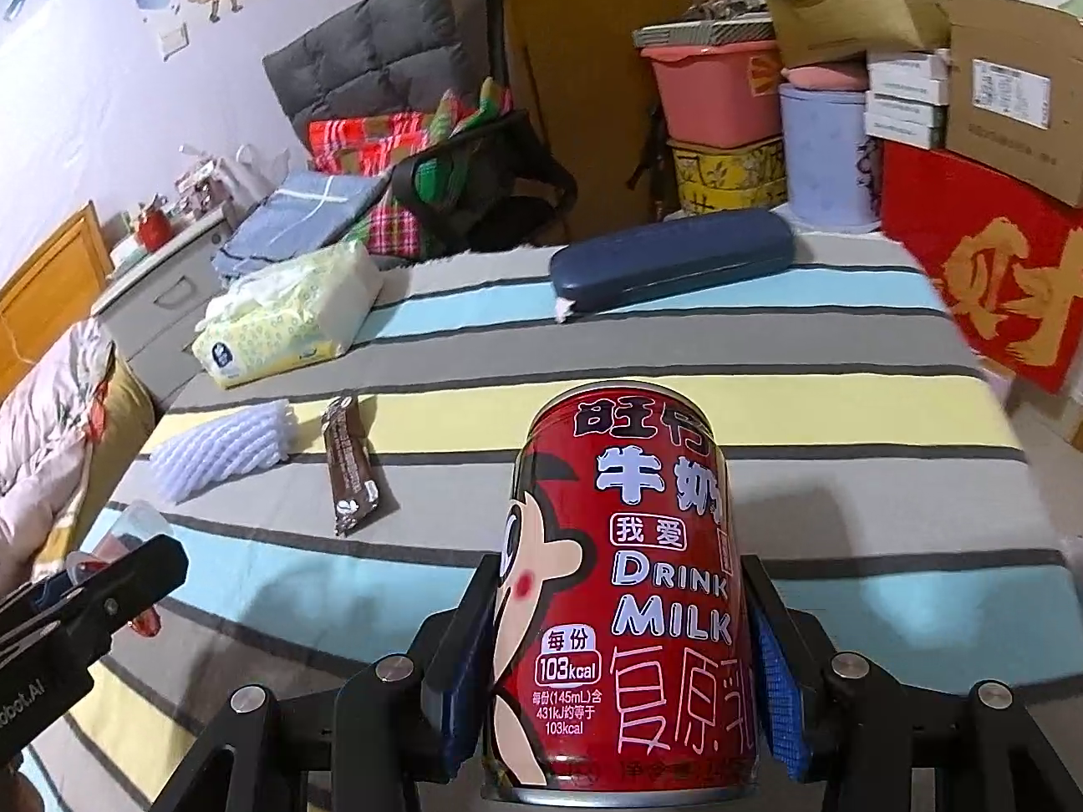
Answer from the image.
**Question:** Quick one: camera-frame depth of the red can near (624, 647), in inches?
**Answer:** roughly 3 in

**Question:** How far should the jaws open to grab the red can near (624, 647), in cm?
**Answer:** roughly 4 cm

